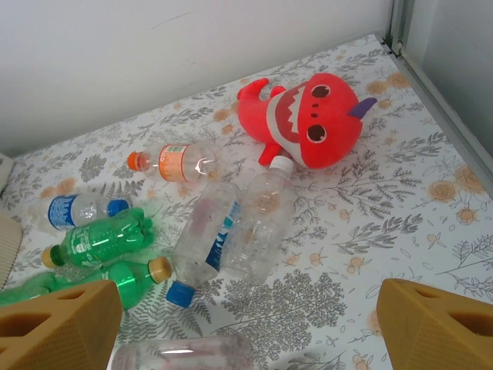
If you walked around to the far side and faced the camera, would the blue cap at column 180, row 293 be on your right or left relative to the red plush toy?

right

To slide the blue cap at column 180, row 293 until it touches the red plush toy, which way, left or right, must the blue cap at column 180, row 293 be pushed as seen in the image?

right

